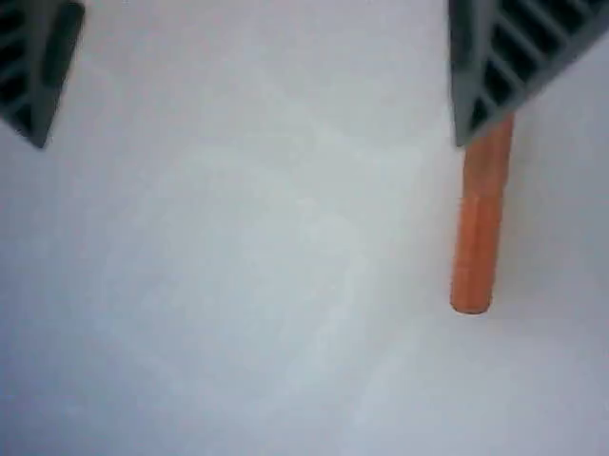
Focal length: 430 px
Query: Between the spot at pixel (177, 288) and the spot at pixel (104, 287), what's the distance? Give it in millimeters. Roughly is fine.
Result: 30mm
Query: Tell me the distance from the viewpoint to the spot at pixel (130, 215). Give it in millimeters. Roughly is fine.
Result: 189mm
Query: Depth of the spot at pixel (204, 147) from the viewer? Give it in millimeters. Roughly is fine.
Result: 199mm
